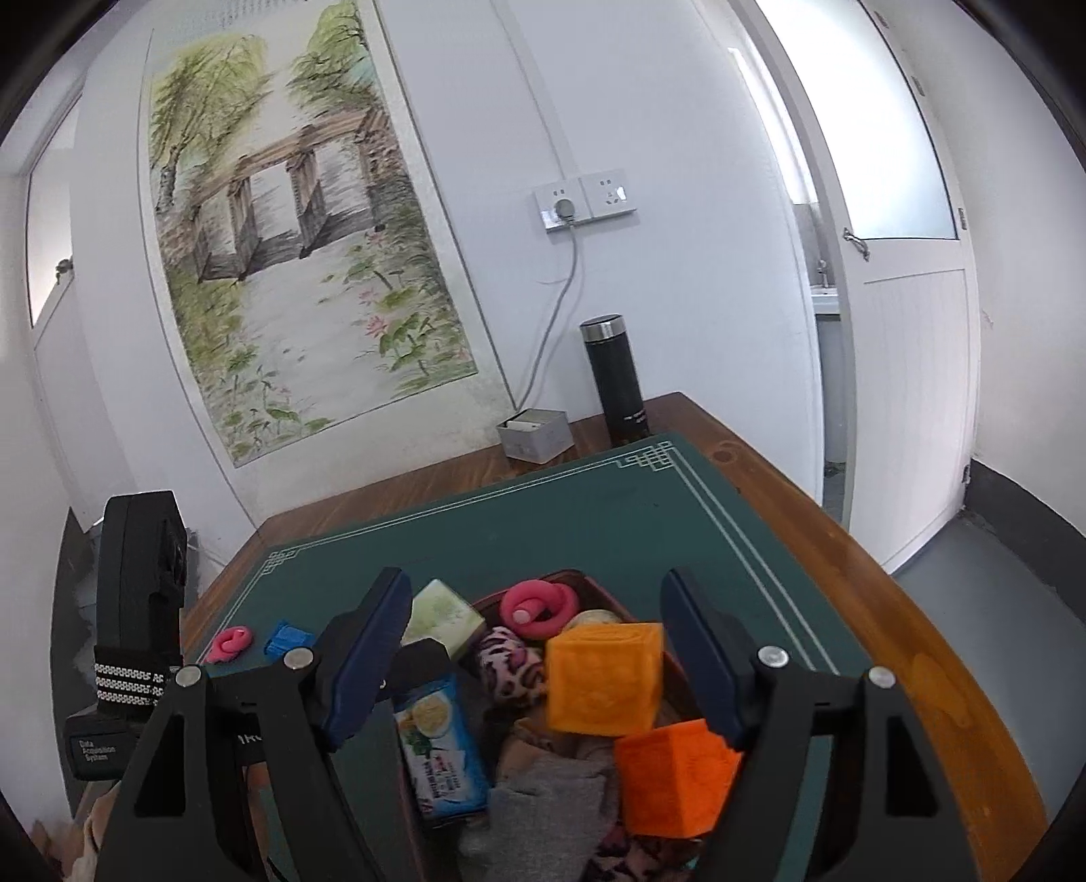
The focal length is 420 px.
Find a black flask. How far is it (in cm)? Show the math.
Pixel: (615, 380)
Edges: (595, 384), (636, 373)
Size in pixels = sqrt((636 - 595)^2 + (384 - 373)^2) = 42 px
Physical size ≈ 6.7 cm
Distance from the camera = focal length * physical size / size in pixels = 420 * 6.7 / 42 = 67.0 cm
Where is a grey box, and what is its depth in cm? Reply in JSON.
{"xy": [537, 435], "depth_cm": 65.1}
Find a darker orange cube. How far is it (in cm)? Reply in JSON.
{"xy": [676, 777], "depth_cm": 12.2}
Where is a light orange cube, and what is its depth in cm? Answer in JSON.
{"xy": [605, 679], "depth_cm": 18.7}
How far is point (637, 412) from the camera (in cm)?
64.5
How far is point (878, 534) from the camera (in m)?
0.84
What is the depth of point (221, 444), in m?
0.79
